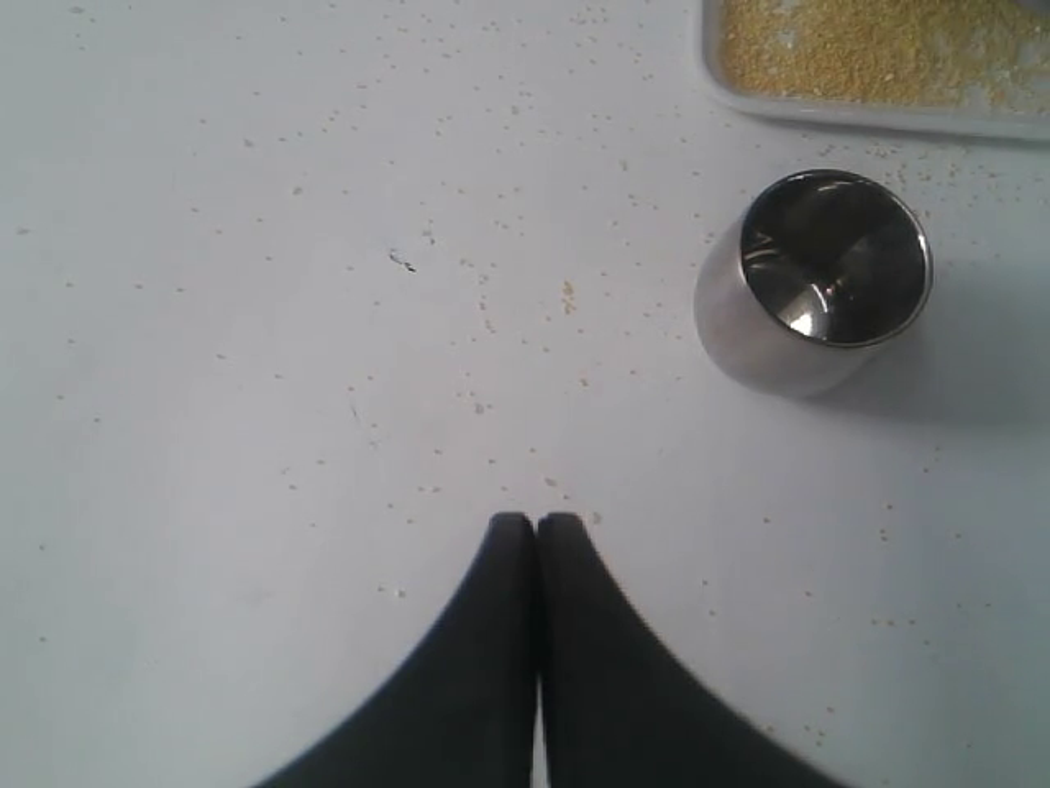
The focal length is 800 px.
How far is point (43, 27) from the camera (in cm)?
38.1
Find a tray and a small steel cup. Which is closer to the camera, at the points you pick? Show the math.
Tray: pixel (996, 123), depth ≈ 37.0 cm
Small steel cup: pixel (817, 278), depth ≈ 33.6 cm
Depths: 33.6 < 37.0
Closer: small steel cup
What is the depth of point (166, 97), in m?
0.37
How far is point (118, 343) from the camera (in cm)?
33.5
